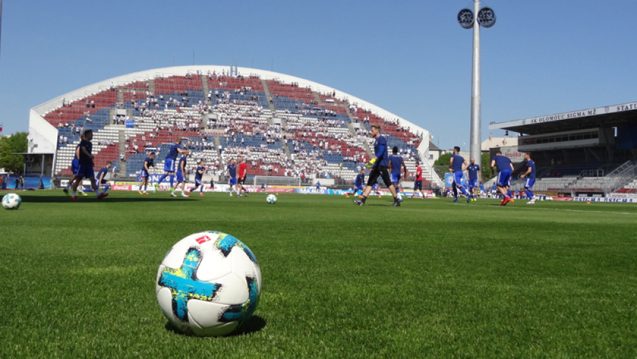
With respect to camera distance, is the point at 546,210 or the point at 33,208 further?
the point at 546,210

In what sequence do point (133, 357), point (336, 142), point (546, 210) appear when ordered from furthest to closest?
point (336, 142) > point (546, 210) > point (133, 357)

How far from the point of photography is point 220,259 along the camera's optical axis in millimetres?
2777

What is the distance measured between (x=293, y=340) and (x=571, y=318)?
174 centimetres

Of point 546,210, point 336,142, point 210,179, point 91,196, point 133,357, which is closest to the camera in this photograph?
point 133,357

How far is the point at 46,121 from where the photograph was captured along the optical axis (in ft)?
164

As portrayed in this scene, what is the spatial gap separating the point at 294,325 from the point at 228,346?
0.48 metres

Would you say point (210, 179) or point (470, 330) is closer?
point (470, 330)

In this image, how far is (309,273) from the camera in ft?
14.8

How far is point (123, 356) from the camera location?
7.84 ft

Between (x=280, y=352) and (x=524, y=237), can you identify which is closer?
(x=280, y=352)

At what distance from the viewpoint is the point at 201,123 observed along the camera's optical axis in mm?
55812

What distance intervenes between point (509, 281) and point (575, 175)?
175ft

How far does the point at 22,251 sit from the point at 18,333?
3.19 m

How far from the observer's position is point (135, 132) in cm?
5206

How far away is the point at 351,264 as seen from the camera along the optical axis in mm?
5023

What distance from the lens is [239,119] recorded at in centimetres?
5800

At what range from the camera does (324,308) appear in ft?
10.8

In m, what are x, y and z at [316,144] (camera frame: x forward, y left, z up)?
(56.41, 0.25, 3.83)

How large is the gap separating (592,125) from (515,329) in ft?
193

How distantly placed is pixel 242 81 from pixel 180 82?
778cm

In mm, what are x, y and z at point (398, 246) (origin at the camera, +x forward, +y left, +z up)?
(6445, -994, -831)

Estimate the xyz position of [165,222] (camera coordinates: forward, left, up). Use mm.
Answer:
(9422, 2781, -783)
